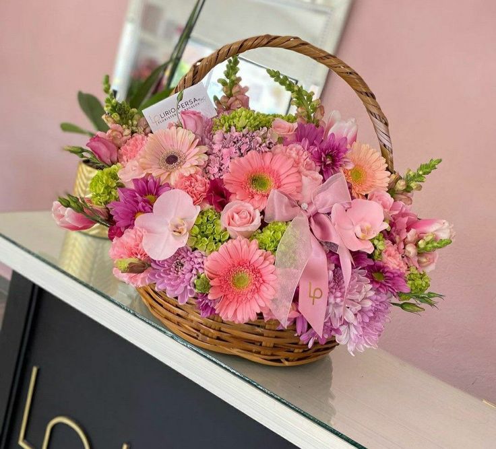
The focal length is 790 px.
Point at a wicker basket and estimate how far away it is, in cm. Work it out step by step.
Location: (259, 330)
Edges: (230, 352), (305, 42)
Span in pixels = sqrt((305 - 230)^2 + (352 - 42)^2) = 319 px
True span ≈ 39.2 cm
Distance from the camera = focal length * true span / span in pixels = 790 * 39.2 / 319 = 97.1 cm
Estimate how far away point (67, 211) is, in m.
0.98
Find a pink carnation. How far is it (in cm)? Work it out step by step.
Location: (131, 252)
Edges: (126, 229), (136, 286)
Span in pixels = sqrt((136 - 126)^2 + (286 - 229)^2) = 58 px
True span ≈ 6.8 cm
Distance from the camera = focal length * true span / span in pixels = 790 * 6.8 / 58 = 92.6 cm
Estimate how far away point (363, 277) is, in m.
0.92
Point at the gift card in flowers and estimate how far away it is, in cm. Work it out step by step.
Location: (179, 105)
Edges: (146, 118), (208, 97)
Span in pixels = sqrt((208 - 146)^2 + (118 - 97)^2) = 65 px
True span ≈ 8.5 cm
Distance from the camera = focal length * true span / span in pixels = 790 * 8.5 / 65 = 103.3 cm
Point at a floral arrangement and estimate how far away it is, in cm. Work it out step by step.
Location: (260, 216)
Edges: (69, 149), (435, 262)
Span in pixels = sqrt((435 - 69)^2 + (262 - 149)^2) = 383 px
True span ≈ 45.4 cm
Distance from the camera = focal length * true span / span in pixels = 790 * 45.4 / 383 = 93.6 cm
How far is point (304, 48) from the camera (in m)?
0.99
